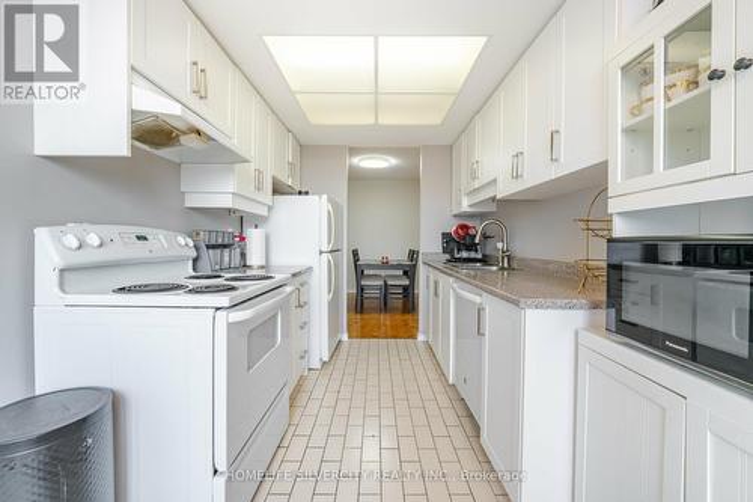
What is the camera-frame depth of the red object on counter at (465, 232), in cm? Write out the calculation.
Edge pixels: (450, 232), (477, 232)
Physical size across the view ~ 24.5 cm
Size in the image = 477 - 450 = 27 px
Focal length ~ 350 px
Depth = focal length * physical size / size in the image = 350 * 24.5 / 27 = 317.6 cm
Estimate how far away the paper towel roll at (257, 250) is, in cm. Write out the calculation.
Edge pixels: (256, 227), (256, 268)
Physical size across the view ~ 30.9 cm
Size in the image = 268 - 227 = 41 px
Depth = focal length * physical size / size in the image = 350 * 30.9 / 41 = 263.8 cm
